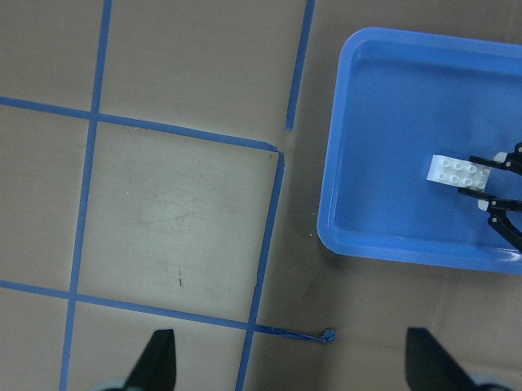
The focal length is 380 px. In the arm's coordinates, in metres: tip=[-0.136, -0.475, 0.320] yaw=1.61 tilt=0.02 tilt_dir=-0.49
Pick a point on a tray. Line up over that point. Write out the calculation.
Tray: pixel (408, 248)
Going straight down, the gripper lands at: (276, 209)
Offset right in the picture ≈ 0.162 m
Offset up in the picture ≈ -0.047 m
Picture right, in the arm's axes = (cos(yaw), sin(yaw)) = (cos(1.61), sin(1.61)) = (-0.039, 0.999)
Picture up, in the arm's axes = (-sin(yaw), cos(yaw)) = (-0.999, -0.039)
Move = offset right · picture right + offset up · picture up = 0.162 · (-0.039, 0.999) + (-0.047) · (-0.999, -0.039) = (0.041, 0.164) m
New position = tip + move = (-0.136, -0.475) + (0.041, 0.164) = (-0.095, -0.311) m
Distance to move = √(0.041² + 0.164²) = 0.169 m
Lined up before moving (within 0.02 m)? 0.169 ≥ 0.02, so no
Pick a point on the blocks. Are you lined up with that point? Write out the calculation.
Blocks: pixel (457, 171)
Going straight down, the gripper lands at: (276, 209)
Offset right in the picture ≈ 0.218 m
Offset up in the picture ≈ 0.048 m
Picture right, in the arm's axes = (cos(yaw), sin(yaw)) = (cos(1.61), sin(1.61)) = (-0.039, 0.999)
Picture up, in the arm's axes = (-sin(yaw), cos(yaw)) = (-0.999, -0.039)
Move = offset right · picture right + offset up · picture up = 0.218 · (-0.039, 0.999) + 0.048 · (-0.999, -0.039) = (-0.056, 0.216) m
New position = tip + move = (-0.136, -0.475) + (-0.056, 0.216) = (-0.192, -0.259) m
Distance to move = √((-0.056)² + 0.216²) = 0.223 m
Lined up (within 0.02 m)? 0.223 ≥ 0.02, so no
